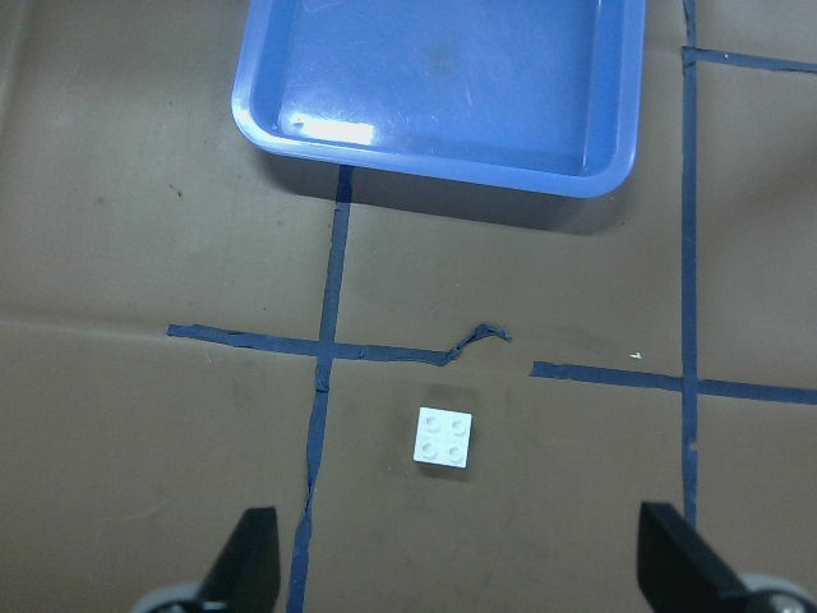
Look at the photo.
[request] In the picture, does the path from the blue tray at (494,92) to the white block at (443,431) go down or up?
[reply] down
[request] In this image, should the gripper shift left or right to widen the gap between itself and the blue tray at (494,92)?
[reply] left
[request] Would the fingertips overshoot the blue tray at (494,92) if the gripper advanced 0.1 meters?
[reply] no
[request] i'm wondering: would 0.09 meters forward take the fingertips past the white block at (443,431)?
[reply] no
